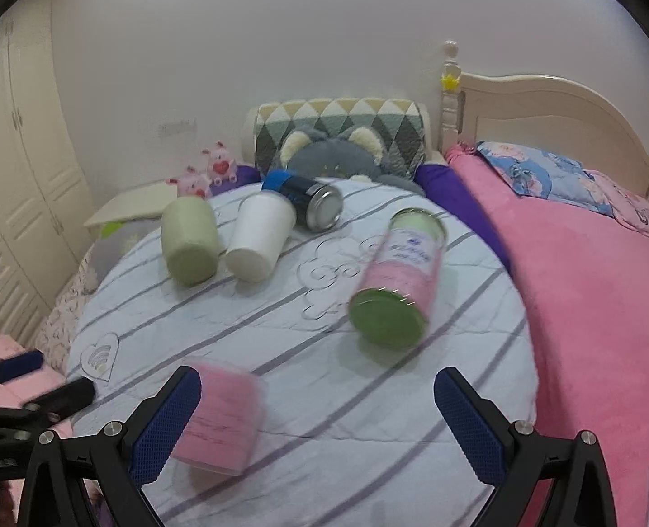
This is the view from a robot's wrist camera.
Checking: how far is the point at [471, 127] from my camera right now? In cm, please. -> ~99.6 cm
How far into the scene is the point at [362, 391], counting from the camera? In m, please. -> ~0.192 m
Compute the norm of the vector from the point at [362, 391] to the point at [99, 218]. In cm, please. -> ~167.0 cm
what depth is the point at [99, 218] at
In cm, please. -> ~118.2 cm
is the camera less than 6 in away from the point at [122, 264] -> Nope
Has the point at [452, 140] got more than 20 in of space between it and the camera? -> Yep
